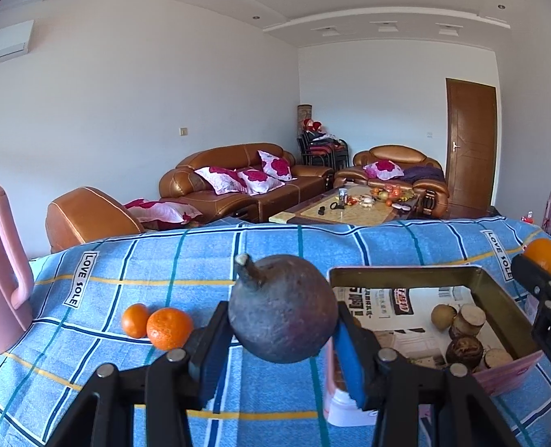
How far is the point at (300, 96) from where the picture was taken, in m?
4.12
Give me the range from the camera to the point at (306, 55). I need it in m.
3.79
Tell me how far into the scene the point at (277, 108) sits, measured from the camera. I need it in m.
3.67
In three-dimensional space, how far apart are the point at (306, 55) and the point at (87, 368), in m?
4.93
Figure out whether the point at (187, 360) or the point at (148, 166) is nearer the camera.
point at (187, 360)
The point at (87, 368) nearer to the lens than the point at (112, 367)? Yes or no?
No.
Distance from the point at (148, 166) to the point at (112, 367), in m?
2.49
